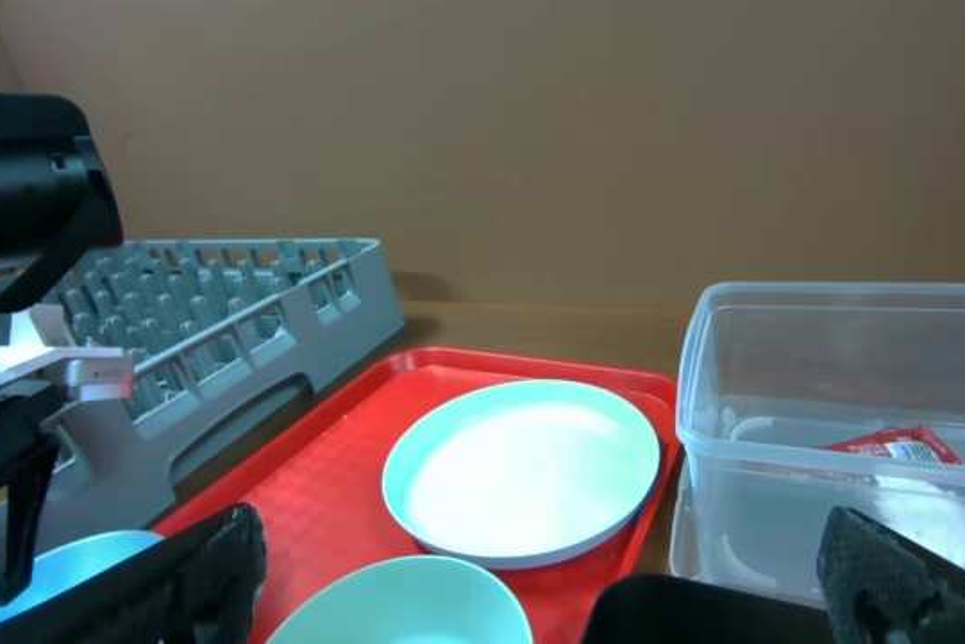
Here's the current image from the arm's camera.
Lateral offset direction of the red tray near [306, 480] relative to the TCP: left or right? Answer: left
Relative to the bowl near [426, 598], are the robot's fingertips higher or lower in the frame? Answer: higher
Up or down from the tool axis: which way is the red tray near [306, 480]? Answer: down
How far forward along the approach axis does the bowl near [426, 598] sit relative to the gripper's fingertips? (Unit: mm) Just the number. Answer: 124
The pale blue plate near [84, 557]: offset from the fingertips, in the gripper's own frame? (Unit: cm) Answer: 25.4 to the left, 18.1 down, 16.1 forward
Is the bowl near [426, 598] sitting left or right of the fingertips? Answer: left
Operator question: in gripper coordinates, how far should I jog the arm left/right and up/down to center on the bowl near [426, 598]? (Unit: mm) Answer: 56 to the left, 165 down
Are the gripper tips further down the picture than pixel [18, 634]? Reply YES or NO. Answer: NO
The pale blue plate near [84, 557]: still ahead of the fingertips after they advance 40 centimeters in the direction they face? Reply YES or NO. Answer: NO
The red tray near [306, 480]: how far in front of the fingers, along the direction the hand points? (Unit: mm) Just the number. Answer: 262
